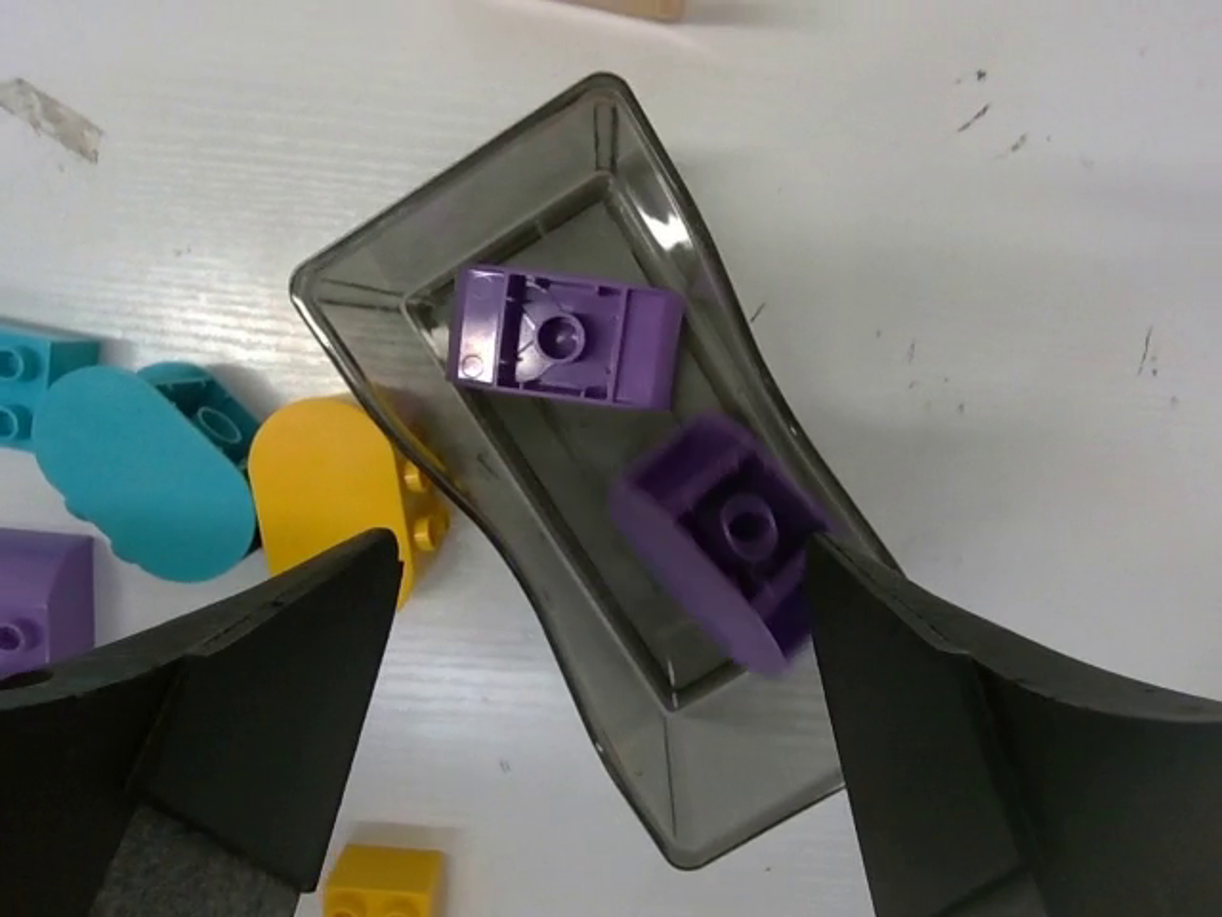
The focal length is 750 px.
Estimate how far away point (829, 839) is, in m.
0.242
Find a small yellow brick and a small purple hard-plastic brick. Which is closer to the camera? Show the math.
Small yellow brick: pixel (375, 879), depth ≈ 22.7 cm
Small purple hard-plastic brick: pixel (545, 335), depth ≈ 19.5 cm
Comparison: 19.5 < 22.7
Answer: small purple hard-plastic brick
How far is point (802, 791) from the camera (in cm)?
17.2
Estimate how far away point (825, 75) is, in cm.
20.6
